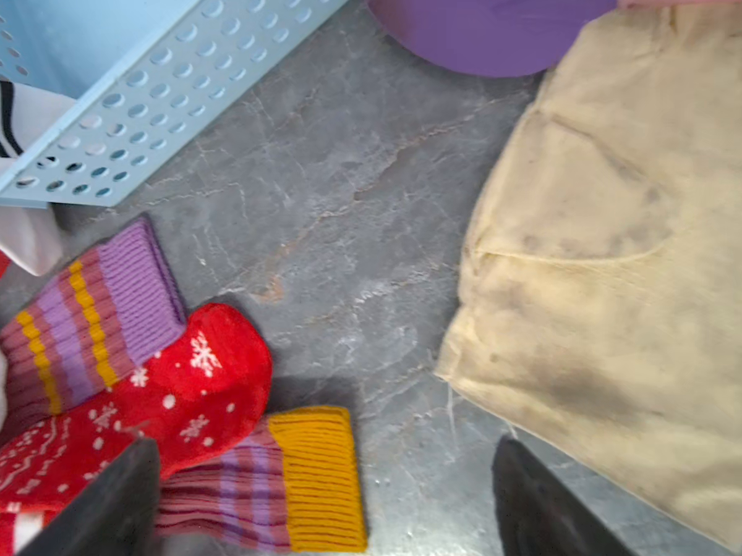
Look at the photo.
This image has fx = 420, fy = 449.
Want the beige glove closer to the image centre? Push it from which side, left or right?
Answer:
right
Which way should the beige glove slide to get farther from the centre of the photo, right or left?
Answer:
right
